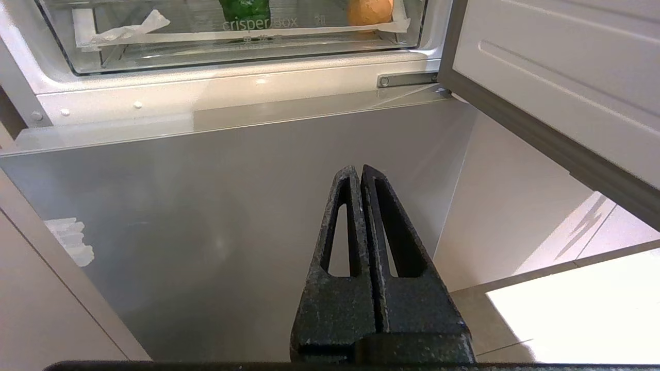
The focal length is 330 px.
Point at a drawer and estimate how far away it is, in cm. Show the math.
Position in the image: (232, 49)
Opposite edges: (55, 37), (421, 37)
Size in the image = 421 − 55 = 366 px
Actual size ≈ 44.8 cm
Depth = focal length × actual size ÷ size in the image = 330 × 44.8 ÷ 366 = 40.4 cm
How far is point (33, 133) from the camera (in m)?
0.38
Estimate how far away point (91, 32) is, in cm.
37.0
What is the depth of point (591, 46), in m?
0.26
